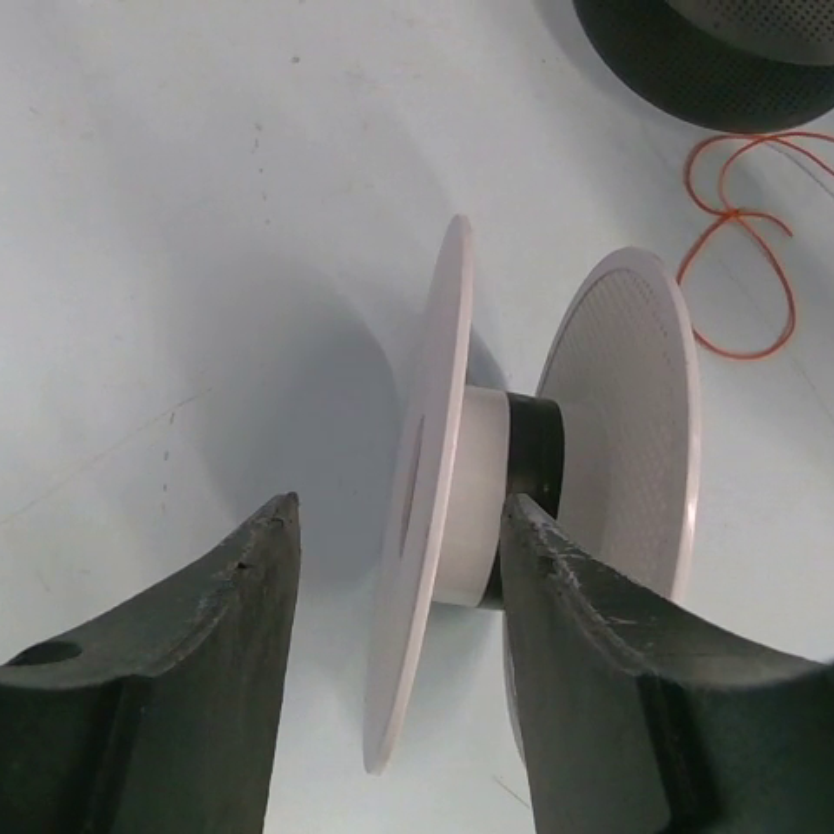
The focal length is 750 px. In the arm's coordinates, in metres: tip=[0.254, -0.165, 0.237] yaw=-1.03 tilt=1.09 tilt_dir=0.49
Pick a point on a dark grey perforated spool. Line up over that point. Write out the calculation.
Dark grey perforated spool: at (732, 91)
Spot straight below the gripper: (369, 555)
Gap right in the image ~ 0.201 m
Gap up in the image ~ 0.253 m
Image right, in the arm's axes = (cos(yaw), sin(yaw)) = (cos(-1.03), sin(-1.03)) = (0.515, -0.857)
Image up, in the arm's axes = (-sin(yaw), cos(yaw)) = (0.857, 0.515)
Move = gap right * image right + gap up * image up = 0.201 * (0.515, -0.857) + 0.253 * (0.857, 0.515) = (0.320, -0.042) m
New position = tip + move = (0.254, -0.165) + (0.320, -0.042) = (0.574, -0.207) m
Length of the move = sqrt(0.320**2 + (-0.042)**2) = 0.323 m
Lined up to begin with (within 0.02 m)? 0.323 >= 0.02, so no
